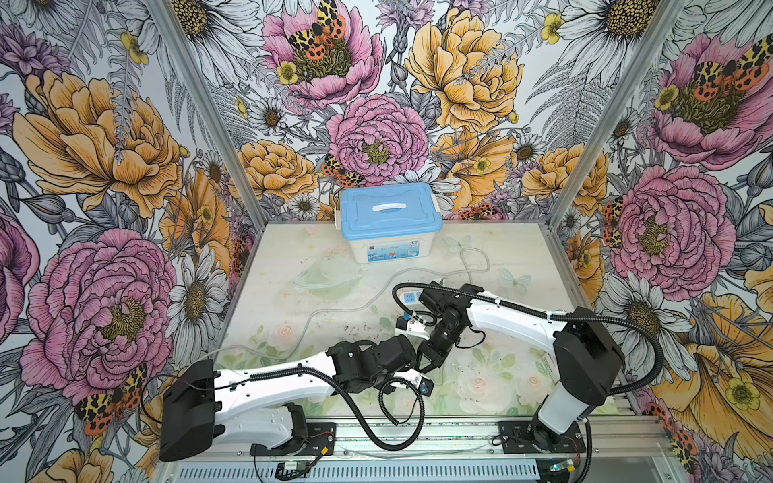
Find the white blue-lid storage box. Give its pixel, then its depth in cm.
(381, 222), 99.9 cm
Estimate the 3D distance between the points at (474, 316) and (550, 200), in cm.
82.8
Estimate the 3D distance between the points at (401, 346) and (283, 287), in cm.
61.2
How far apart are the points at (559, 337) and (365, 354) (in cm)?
34.1
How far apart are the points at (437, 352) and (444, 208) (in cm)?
68.5
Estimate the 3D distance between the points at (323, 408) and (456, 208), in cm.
85.0
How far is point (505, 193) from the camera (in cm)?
118.0
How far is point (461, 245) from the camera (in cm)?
116.8
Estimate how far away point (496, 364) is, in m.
0.879
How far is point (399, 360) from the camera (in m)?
0.584
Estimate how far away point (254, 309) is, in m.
0.982
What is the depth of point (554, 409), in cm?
60.1
